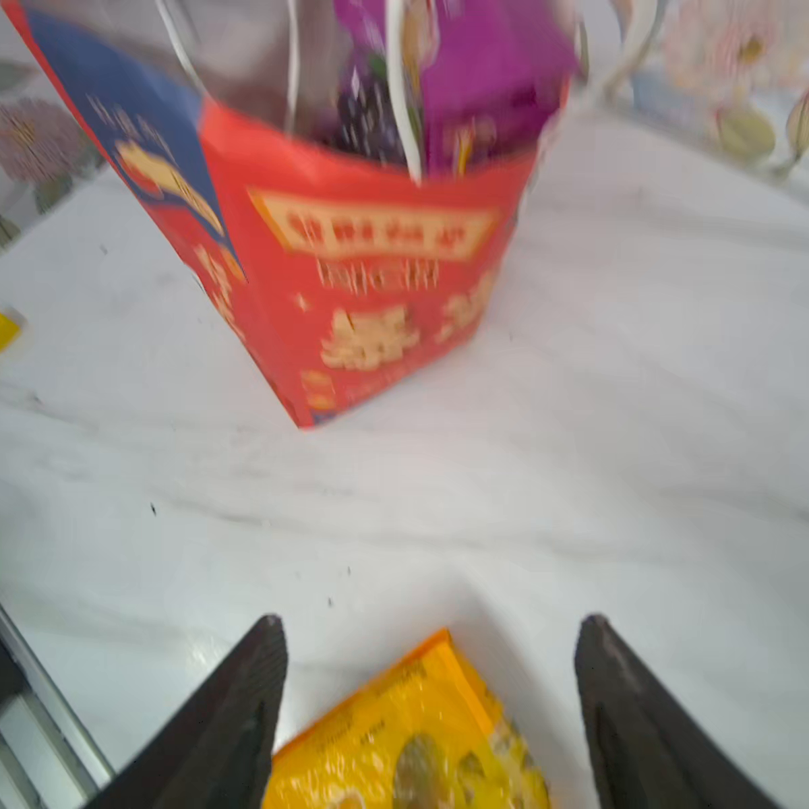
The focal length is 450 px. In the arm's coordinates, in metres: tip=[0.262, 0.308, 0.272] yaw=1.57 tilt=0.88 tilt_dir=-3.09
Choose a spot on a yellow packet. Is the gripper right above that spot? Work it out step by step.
Yellow packet: pixel (419, 745)
Spot straight below the gripper: (453, 616)
Offset right in the image ≈ -0.018 m
Offset up in the image ≈ -0.060 m
Image right, in the arm's axes = (cos(yaw), sin(yaw)) = (cos(1.57), sin(1.57)) = (0.001, 1.000)
Image up, in the arm's axes = (-sin(yaw), cos(yaw)) = (-1.000, 0.001)
Move = offset right * image right + offset up * image up = -0.018 * (0.001, 1.000) + (-0.060) * (-1.000, 0.001) = (0.060, -0.018) m
Target = tip + move = (0.262, 0.308) + (0.060, -0.018) = (0.322, 0.290) m
Length of the move = sqrt(0.060^2 + (-0.018)^2) = 0.063 m
Lined up (within 0.02 m)? 0.063 >= 0.02, so no
